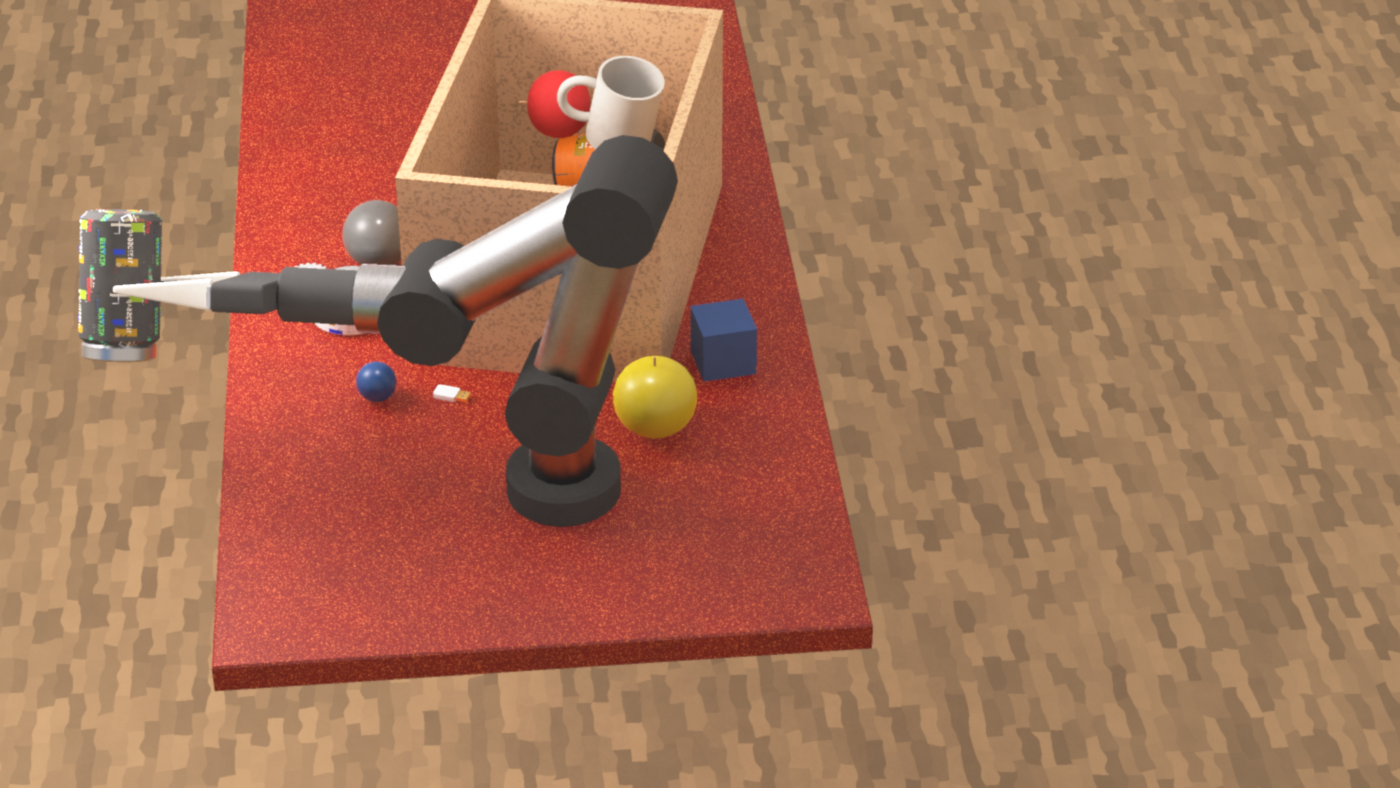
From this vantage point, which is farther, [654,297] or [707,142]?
[707,142]

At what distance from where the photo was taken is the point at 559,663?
8.616 ft

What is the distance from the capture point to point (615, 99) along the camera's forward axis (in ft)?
9.775

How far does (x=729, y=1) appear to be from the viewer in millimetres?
3563

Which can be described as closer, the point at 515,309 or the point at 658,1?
the point at 515,309

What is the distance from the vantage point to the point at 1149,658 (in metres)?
3.803

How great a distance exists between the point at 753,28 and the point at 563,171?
6.921ft

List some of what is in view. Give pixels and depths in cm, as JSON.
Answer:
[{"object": "ball", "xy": [376, 381], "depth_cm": 287.8}]

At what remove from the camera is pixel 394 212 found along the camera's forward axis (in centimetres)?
306.0

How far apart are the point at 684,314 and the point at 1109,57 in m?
2.208

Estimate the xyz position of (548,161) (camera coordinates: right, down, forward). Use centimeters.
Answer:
(-16.7, -25.7, 323.1)

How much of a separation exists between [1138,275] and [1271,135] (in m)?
0.494

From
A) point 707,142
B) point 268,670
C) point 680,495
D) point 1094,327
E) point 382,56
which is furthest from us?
point 1094,327

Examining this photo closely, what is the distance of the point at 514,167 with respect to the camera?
127.68 inches

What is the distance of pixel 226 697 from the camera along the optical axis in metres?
3.741

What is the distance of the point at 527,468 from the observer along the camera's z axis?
2763mm

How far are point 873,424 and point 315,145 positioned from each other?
1.186 metres

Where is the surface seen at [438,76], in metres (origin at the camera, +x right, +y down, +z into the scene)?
(-0.306, -0.371, 3.417)
